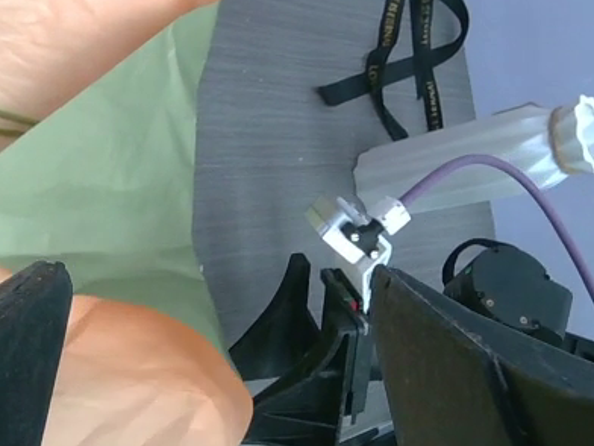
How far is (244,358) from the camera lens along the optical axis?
18.14 inches

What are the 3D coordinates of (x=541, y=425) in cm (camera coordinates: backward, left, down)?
(-7.3, -2.8, 2.3)

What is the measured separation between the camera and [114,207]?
0.421 m

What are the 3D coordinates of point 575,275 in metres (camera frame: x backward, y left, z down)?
(-0.849, -0.374, 0.070)

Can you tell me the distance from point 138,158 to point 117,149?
2.2 cm

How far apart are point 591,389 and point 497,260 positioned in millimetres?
333

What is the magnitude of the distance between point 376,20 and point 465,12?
18.2cm

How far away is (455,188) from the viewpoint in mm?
600

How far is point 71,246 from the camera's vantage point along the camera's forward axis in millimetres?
400

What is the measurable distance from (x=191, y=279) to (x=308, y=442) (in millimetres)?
145

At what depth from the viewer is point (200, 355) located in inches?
14.17

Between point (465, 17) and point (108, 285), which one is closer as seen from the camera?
point (108, 285)

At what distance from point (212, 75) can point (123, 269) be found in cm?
22.2

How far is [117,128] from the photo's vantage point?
0.416 metres

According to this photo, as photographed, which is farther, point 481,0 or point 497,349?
point 481,0

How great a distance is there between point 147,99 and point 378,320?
34.5cm

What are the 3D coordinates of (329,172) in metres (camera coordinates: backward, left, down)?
(-0.653, -0.034, -0.056)

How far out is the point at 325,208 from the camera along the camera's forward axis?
0.408 m

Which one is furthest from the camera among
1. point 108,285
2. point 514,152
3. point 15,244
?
point 514,152

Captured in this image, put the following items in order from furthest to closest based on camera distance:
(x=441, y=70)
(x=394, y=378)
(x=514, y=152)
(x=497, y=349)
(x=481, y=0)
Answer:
(x=481, y=0) → (x=441, y=70) → (x=514, y=152) → (x=394, y=378) → (x=497, y=349)

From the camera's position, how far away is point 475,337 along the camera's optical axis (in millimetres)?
97

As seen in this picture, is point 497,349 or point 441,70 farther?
point 441,70

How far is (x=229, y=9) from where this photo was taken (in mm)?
581
